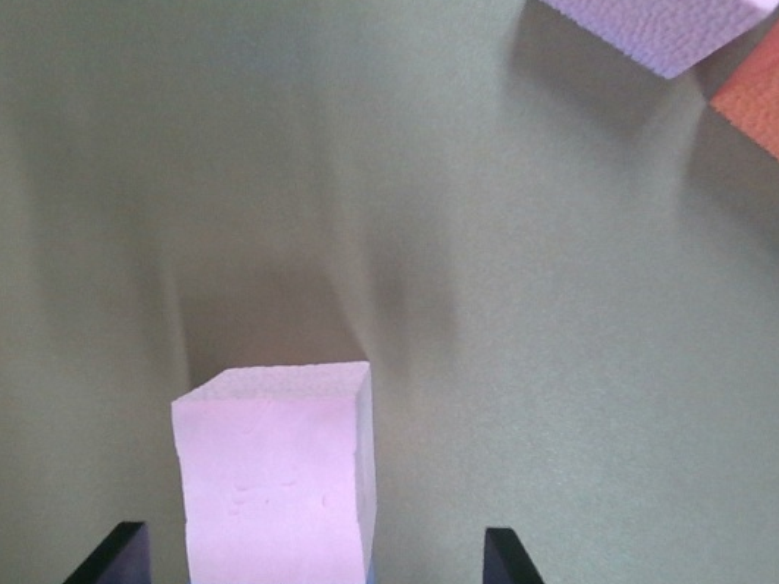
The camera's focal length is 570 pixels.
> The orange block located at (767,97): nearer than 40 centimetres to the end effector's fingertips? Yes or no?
yes
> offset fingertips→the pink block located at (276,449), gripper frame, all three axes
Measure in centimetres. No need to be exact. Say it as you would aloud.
left: one centimetre; up: three centimetres; forward: one centimetre
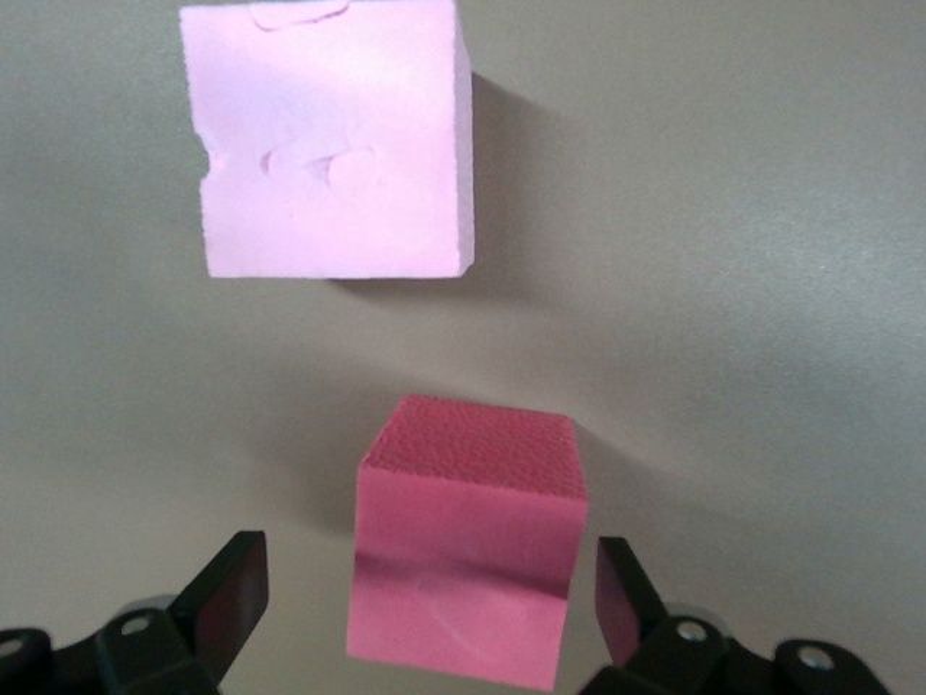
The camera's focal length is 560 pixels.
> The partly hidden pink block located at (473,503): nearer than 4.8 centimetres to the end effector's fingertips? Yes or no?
yes
